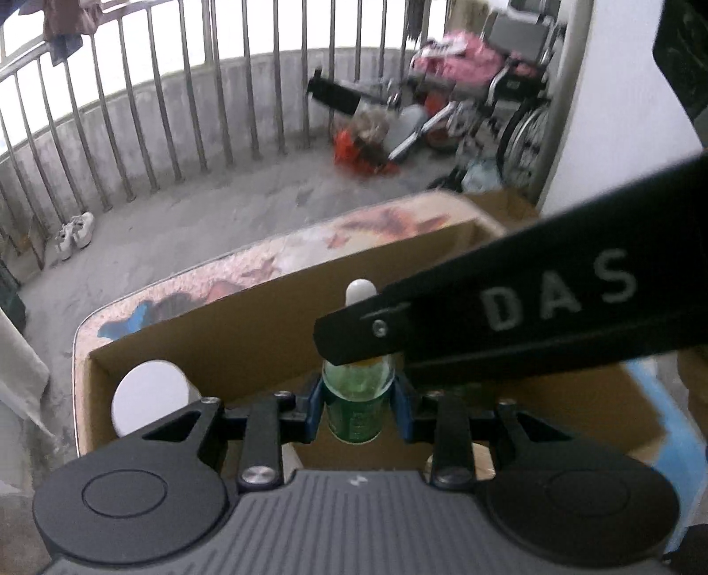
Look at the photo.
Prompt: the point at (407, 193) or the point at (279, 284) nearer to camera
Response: The point at (279, 284).

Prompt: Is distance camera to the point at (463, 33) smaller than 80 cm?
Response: No.

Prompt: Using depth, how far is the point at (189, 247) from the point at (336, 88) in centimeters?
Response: 83.7 cm.

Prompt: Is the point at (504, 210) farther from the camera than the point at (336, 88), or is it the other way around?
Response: The point at (504, 210).

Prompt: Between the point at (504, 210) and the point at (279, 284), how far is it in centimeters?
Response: 138.9 cm.

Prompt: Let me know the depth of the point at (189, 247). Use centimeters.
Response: 118.4 cm.

